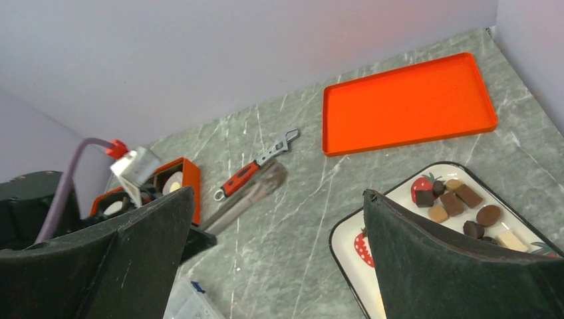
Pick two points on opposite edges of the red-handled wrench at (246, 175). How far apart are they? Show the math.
Physical size ≈ 25.0 cm
Edge pixels: (219, 201), (297, 129)
Apparent size = sqrt((297 - 219)^2 + (201 - 129)^2) = 106 px
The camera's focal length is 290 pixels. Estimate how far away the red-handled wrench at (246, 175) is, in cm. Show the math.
Depth = focal length * physical size / apparent size = 290 * 25.0 / 106 = 68.4 cm
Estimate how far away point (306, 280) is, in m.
0.50
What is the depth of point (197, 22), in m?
0.63
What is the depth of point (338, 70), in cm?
73.3
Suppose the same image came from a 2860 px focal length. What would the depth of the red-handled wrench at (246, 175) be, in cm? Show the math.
Depth = focal length * physical size / apparent size = 2860 * 25.0 / 106 = 674.5 cm
